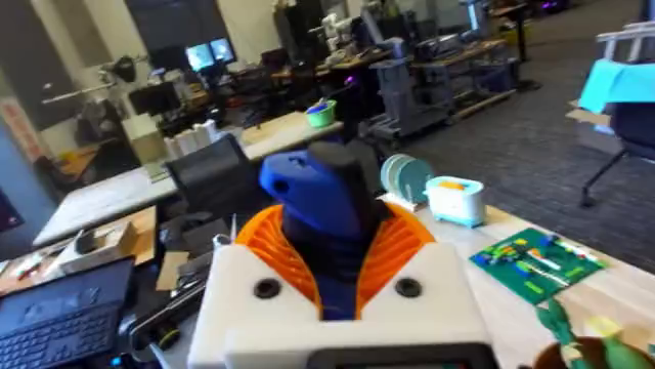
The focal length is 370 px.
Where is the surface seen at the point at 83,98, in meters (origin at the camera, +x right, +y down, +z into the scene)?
(-2.854, -0.926, 4.290)

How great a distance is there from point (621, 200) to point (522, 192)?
1.830ft

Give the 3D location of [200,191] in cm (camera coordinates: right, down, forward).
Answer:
(-76.4, 6.7, 216.9)

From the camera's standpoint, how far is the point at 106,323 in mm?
862

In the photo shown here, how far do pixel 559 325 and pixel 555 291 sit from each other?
0.735 ft

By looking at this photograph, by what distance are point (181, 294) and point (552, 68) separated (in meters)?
6.167

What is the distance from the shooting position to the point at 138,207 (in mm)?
2206

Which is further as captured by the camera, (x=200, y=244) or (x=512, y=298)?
(x=200, y=244)

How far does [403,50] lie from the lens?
4302 millimetres

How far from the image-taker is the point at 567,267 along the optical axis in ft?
2.200

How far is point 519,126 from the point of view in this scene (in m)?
3.742

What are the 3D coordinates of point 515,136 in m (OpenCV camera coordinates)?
(1.737, -0.405, 3.550)

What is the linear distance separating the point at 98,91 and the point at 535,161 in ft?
15.273

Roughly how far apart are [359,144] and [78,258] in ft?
10.951

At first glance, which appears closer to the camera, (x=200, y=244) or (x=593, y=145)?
(x=200, y=244)

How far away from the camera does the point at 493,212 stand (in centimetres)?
88.1

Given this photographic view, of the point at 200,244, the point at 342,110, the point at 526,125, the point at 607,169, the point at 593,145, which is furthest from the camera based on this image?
the point at 342,110

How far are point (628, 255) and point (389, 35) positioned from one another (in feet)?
11.650

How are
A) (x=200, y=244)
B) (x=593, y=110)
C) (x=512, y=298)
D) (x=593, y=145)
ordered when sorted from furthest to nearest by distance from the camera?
(x=593, y=145) → (x=593, y=110) → (x=200, y=244) → (x=512, y=298)

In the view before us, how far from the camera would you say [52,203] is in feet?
9.012

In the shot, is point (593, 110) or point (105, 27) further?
point (105, 27)

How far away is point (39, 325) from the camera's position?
896mm

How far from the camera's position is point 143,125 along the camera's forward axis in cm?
257.9
